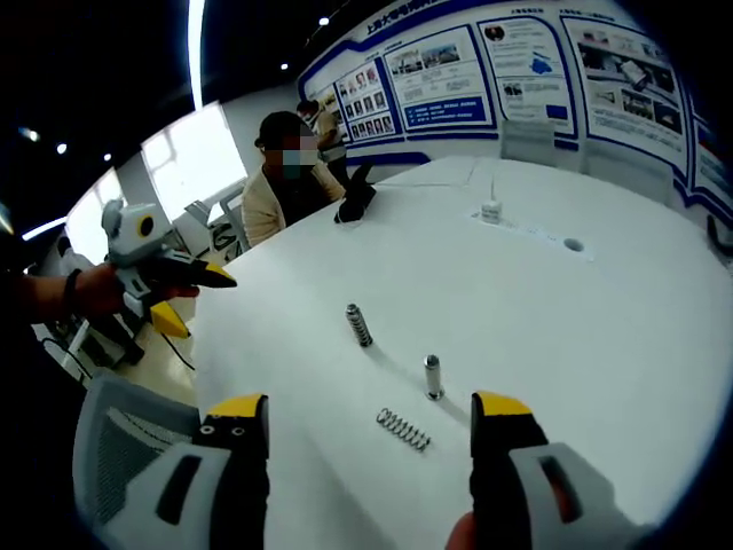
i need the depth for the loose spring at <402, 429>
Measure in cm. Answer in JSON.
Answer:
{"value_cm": 18.1}
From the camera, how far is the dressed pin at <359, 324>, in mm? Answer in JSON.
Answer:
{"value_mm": 248}
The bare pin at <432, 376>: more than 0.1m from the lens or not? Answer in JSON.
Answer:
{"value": true}
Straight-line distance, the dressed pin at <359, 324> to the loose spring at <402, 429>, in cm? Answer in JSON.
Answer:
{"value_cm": 11.4}
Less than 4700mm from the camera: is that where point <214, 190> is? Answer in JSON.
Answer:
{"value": true}
